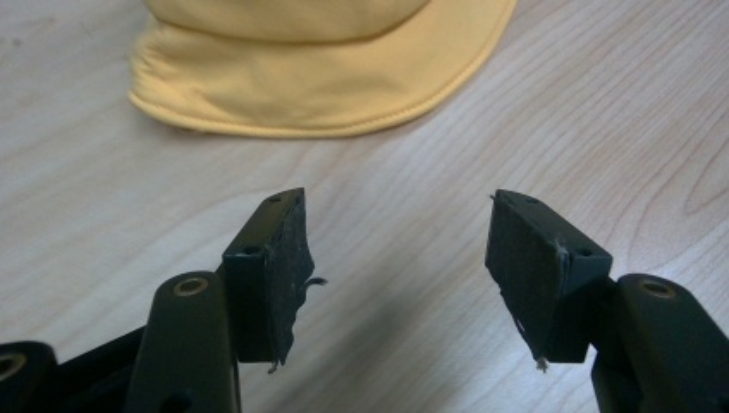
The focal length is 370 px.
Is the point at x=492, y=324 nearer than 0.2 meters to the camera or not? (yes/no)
yes
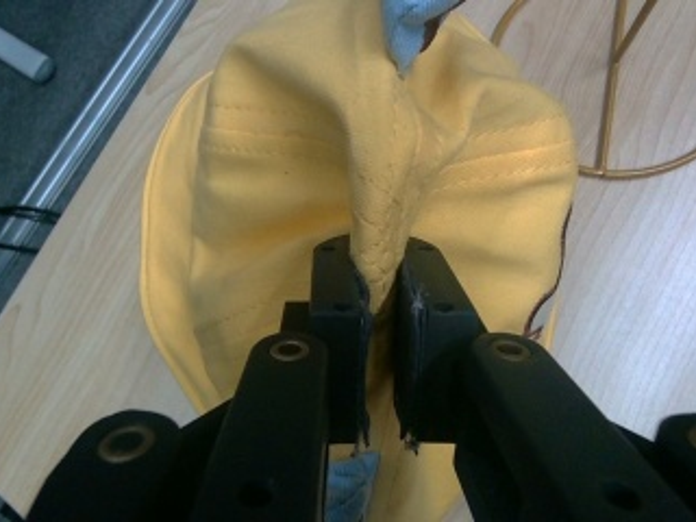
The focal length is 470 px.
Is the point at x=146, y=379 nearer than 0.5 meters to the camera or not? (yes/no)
yes
